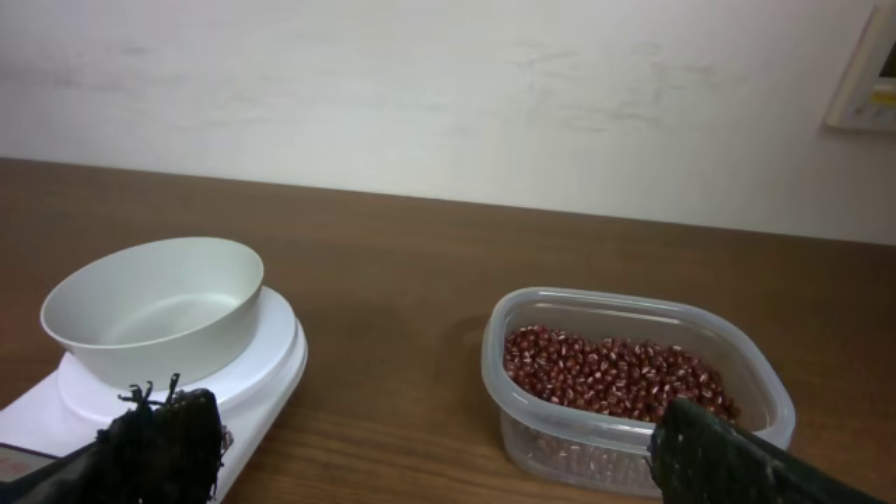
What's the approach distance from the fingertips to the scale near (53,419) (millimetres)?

126 mm

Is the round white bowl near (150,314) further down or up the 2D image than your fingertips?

Up

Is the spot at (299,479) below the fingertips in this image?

Yes

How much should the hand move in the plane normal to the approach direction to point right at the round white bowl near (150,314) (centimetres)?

21 cm to the left, then 10 cm down

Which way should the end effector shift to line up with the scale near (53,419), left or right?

Left

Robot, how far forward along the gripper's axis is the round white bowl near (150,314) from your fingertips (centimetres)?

20 cm

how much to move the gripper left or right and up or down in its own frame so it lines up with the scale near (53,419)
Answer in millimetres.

230 mm to the left, then 129 mm down

